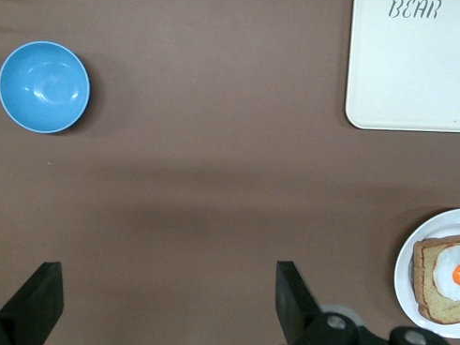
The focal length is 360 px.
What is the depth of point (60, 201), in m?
0.60
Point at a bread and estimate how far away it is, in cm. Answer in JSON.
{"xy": [437, 307], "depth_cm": 57.6}
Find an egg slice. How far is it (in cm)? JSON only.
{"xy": [459, 266], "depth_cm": 57.2}
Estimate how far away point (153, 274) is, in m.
0.61
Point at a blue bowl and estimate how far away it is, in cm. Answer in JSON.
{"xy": [43, 79], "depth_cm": 56.6}
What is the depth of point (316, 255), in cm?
61.1
